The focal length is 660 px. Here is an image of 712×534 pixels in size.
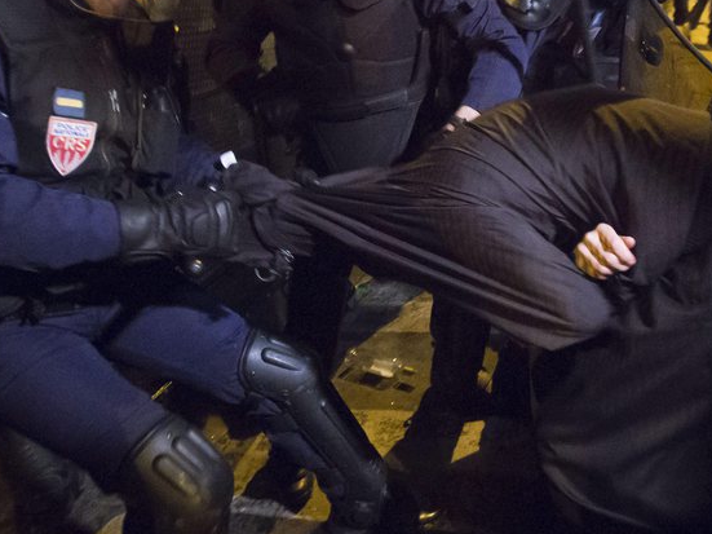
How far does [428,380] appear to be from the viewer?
10.2 feet

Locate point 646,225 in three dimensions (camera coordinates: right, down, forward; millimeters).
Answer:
(570, -81, 1221)

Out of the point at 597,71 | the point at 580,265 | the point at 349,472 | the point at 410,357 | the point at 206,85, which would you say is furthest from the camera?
the point at 206,85

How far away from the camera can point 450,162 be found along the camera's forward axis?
55.3 inches

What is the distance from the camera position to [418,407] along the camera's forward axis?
2.90 m

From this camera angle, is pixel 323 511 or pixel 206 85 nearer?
pixel 323 511

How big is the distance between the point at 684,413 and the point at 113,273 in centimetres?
151

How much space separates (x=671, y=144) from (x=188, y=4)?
3.66m

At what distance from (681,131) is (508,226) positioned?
0.39 m

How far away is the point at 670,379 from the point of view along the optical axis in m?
1.25

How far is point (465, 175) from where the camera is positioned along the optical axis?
4.48 feet

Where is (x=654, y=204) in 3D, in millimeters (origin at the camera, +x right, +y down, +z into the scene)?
(581, -121, 1210)

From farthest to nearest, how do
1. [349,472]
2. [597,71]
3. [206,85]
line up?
[206,85]
[597,71]
[349,472]

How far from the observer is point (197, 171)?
2083 mm

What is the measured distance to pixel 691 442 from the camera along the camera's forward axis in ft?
4.23

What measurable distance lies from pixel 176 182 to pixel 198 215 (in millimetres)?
536

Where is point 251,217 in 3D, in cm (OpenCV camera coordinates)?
(-24, -12, 161)

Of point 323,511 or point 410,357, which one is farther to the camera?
point 410,357

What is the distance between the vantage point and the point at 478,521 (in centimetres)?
222

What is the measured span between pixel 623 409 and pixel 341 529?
1.23m

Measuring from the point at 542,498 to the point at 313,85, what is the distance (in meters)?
1.76

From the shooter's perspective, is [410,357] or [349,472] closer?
[349,472]

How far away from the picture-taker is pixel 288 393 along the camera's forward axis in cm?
191
